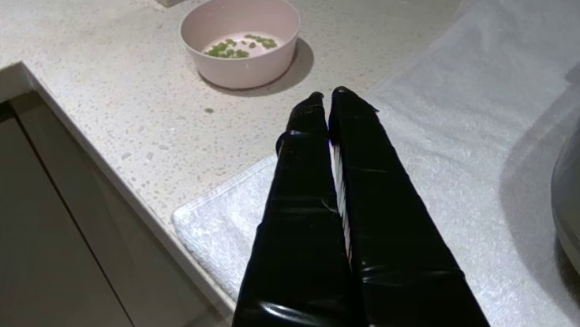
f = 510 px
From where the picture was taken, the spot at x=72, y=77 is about 20.8 inches away.
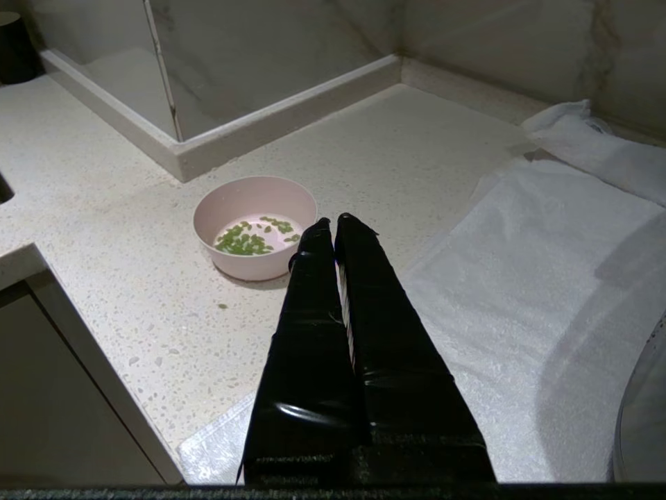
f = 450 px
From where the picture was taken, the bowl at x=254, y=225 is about 18.7 inches away.
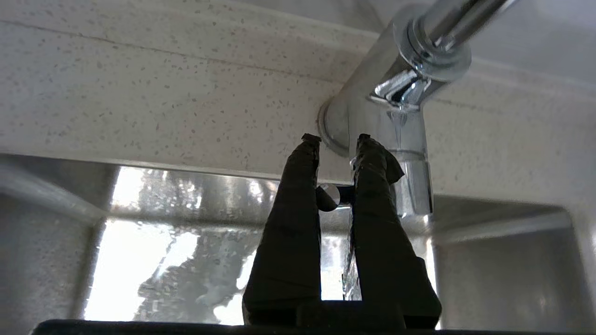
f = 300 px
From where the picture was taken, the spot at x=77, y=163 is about 7.3 inches away.
